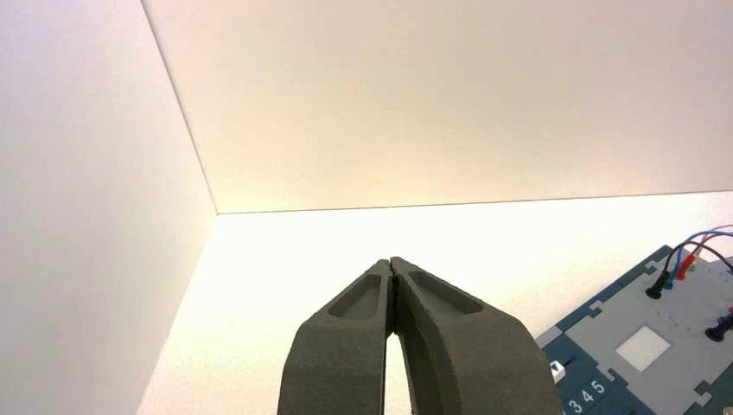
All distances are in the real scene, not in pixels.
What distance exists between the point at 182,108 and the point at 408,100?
0.31 m

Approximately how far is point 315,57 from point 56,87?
269mm

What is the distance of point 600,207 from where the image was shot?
2.014ft

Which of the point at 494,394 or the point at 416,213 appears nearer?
the point at 494,394

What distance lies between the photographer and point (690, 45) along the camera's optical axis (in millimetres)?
481

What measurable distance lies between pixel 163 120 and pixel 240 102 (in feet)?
0.32

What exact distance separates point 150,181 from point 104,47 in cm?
14.9

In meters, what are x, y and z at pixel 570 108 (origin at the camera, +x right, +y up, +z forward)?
(0.292, 0.144, 0.529)

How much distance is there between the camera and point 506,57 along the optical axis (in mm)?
480

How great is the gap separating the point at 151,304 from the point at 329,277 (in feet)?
0.72

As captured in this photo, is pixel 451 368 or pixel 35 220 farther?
pixel 35 220

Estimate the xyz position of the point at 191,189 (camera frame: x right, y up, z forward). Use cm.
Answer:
(-25.3, 2.8, 54.4)

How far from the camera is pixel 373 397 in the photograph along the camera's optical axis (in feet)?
0.23

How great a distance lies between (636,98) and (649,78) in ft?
0.10

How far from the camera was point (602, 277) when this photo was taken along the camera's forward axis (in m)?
0.51

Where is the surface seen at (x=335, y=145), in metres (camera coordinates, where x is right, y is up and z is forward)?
(-0.043, 0.094, 0.552)

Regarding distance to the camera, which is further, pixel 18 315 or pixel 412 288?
pixel 18 315

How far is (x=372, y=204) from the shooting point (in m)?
0.63

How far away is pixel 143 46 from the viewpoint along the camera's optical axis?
440mm

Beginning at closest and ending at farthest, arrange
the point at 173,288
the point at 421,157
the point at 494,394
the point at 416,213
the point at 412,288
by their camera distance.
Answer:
the point at 494,394 < the point at 412,288 < the point at 173,288 < the point at 421,157 < the point at 416,213

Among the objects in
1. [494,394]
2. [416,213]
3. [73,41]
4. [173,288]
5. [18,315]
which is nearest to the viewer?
[494,394]

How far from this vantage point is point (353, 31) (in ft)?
1.49

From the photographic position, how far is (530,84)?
19.83 inches
